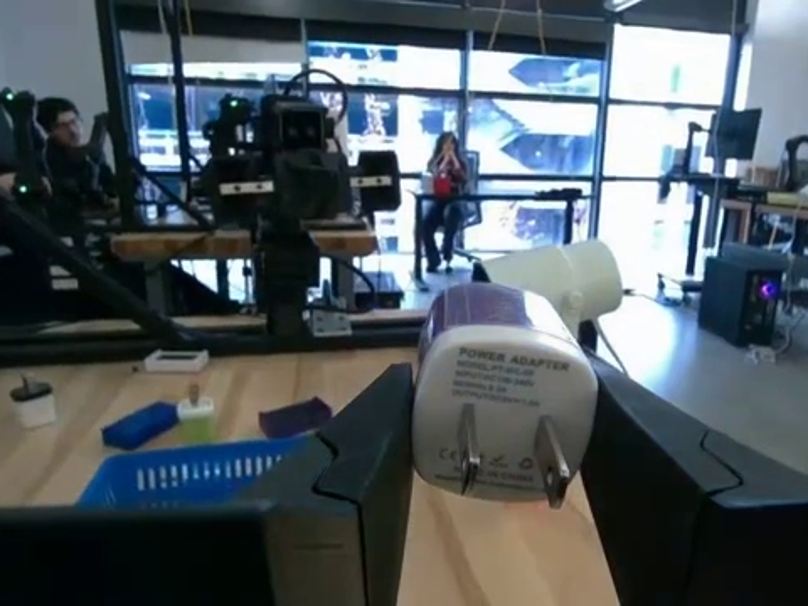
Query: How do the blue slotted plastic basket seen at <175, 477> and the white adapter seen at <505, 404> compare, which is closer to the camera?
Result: the white adapter
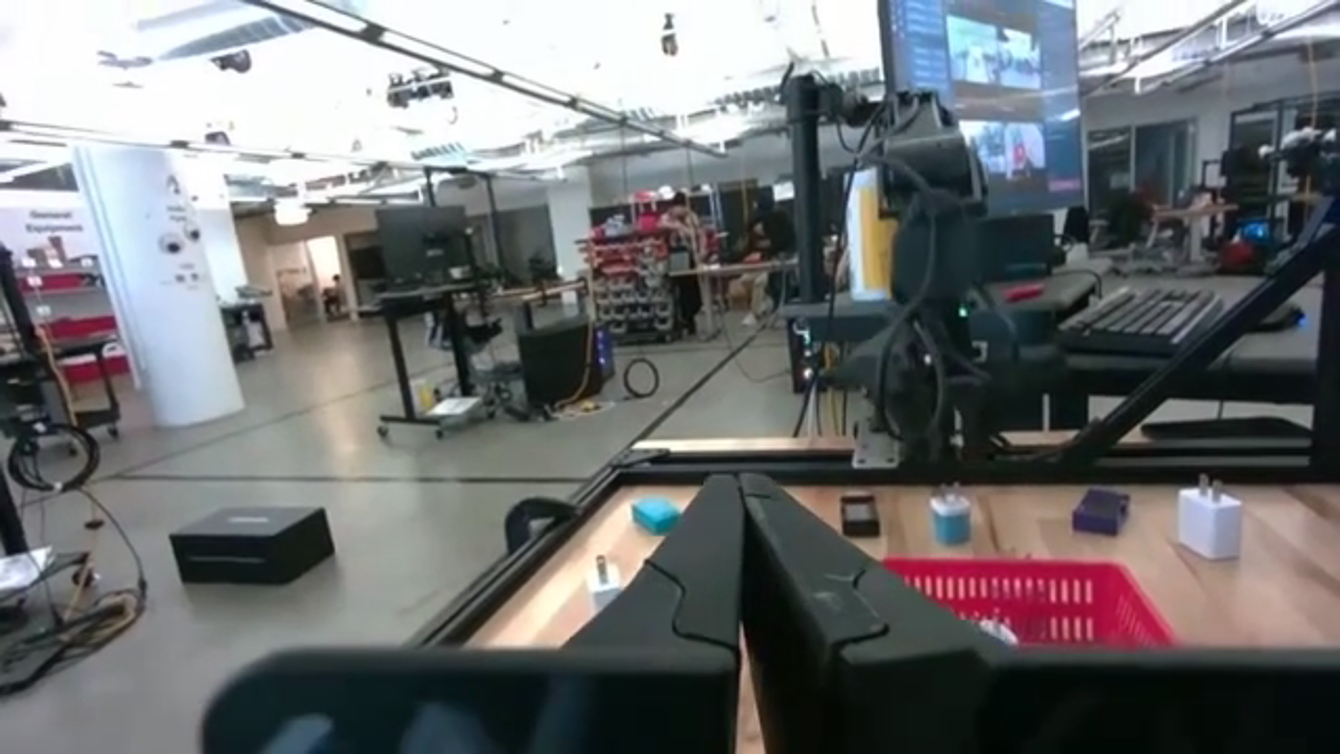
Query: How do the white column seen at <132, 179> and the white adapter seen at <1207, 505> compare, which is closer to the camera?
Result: the white adapter
